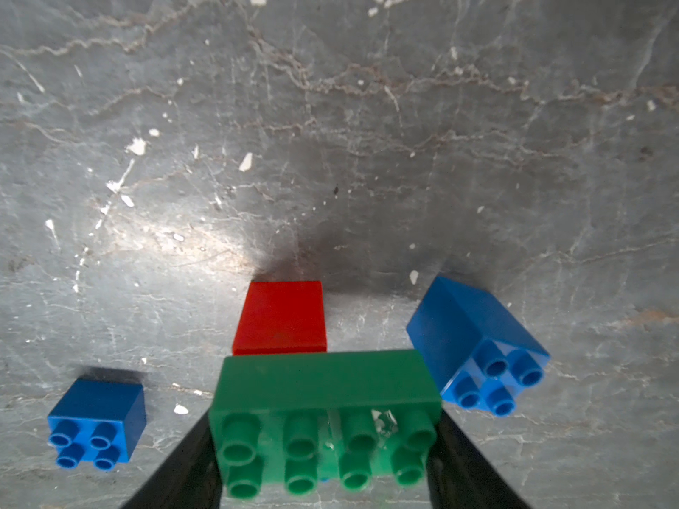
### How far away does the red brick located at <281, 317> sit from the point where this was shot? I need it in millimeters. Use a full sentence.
The camera sees the red brick located at <281, 317> at a depth of 108 mm.

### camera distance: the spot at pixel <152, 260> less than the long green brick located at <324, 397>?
no

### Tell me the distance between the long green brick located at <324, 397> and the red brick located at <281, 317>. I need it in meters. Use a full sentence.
Going straight from the long green brick located at <324, 397> to the red brick located at <281, 317> covers 0.039 m.

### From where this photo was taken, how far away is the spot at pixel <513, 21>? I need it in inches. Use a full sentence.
Relative to the camera, the spot at pixel <513, 21> sits at a depth of 3.7 in.

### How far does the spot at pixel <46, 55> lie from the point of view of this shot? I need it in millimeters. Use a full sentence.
Relative to the camera, the spot at pixel <46, 55> sits at a depth of 84 mm.

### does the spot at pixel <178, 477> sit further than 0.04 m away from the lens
yes

